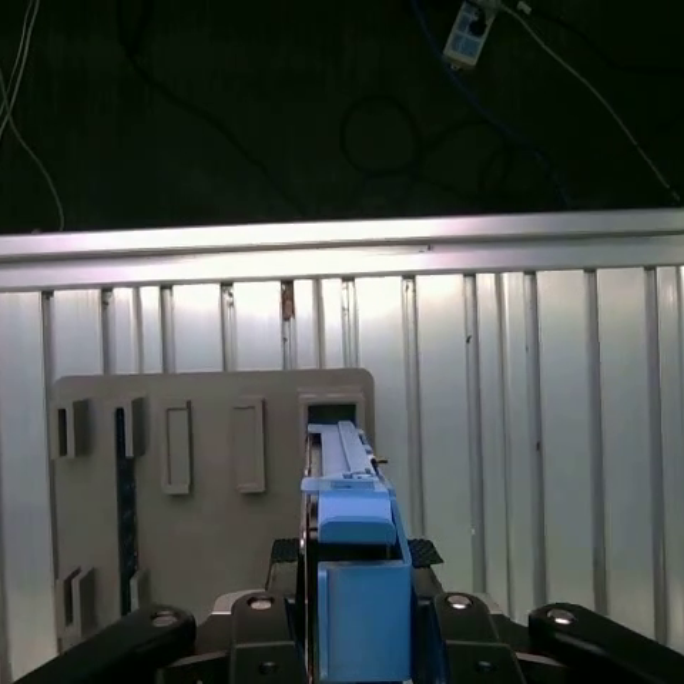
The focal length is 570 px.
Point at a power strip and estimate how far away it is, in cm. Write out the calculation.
Position in the image: (473, 22)
Endpoints: (452, 29), (485, 42)
Span in the image = √((485 - 452)² + (42 - 29)²) = 35 px
Physical span ≈ 7.5 cm
Depth = focal length × physical span / span in the image = 570 × 7.5 / 35 = 122.1 cm
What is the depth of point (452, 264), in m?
0.372
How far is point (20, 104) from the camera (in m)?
1.208
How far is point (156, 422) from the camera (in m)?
0.362
